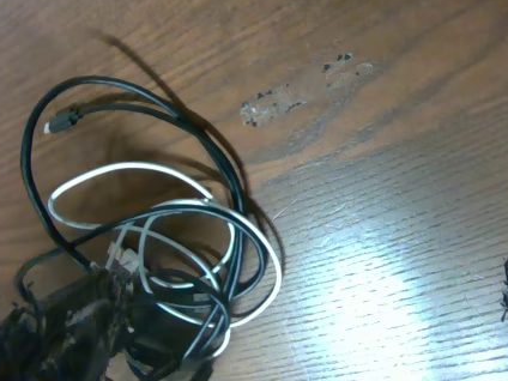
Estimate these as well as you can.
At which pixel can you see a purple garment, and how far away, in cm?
Purple garment not visible
